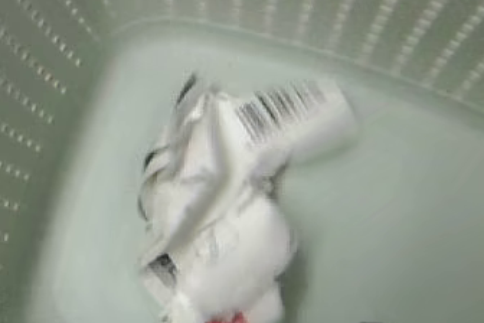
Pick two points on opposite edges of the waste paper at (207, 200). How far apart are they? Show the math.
True size ≈ 4.7 cm
Opposite edges: (142, 175), (291, 233)
Size in pixels = sqrt((291 - 142)^2 + (233 - 175)^2) = 160 px
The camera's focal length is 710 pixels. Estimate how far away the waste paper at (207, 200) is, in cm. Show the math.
Depth = focal length * true size / size in pixels = 710 * 4.7 / 160 = 20.9 cm
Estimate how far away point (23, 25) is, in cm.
18.4
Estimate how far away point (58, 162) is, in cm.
21.6
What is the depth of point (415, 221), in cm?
21.6
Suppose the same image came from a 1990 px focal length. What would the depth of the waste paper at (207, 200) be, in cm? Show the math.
Depth = focal length * true size / size in pixels = 1990 * 4.7 / 160 = 58.5 cm
